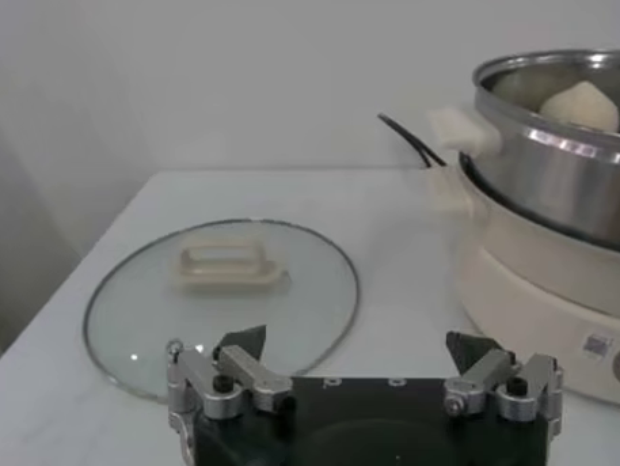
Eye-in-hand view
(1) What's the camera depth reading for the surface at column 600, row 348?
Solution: 30.4 centimetres
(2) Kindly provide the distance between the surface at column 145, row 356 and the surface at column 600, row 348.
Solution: 36.7 centimetres
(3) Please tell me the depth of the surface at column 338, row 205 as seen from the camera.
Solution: 63.0 centimetres
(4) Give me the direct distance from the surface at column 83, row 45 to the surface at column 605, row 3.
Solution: 72.9 centimetres
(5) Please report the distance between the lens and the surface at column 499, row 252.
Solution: 34.5 centimetres
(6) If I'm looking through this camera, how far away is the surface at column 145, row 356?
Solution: 40.6 centimetres
